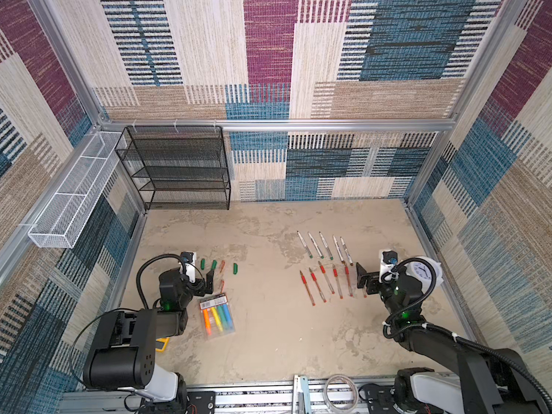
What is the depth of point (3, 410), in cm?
60.1
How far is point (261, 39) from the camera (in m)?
0.768
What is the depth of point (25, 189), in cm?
66.5
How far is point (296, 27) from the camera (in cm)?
74.7
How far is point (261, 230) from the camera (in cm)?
113.5
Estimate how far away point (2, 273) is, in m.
0.578
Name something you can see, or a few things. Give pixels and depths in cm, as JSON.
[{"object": "metal bracket on rail", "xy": [301, 409], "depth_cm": 72.5}, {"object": "black wire mesh shelf", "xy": [190, 161], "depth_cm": 110.3}, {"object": "white wire mesh basket", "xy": [66, 214], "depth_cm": 73.8}, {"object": "coiled clear cable", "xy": [342, 375], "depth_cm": 78.5}]
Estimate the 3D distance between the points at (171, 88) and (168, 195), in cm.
46.9
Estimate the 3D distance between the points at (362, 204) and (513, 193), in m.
0.534
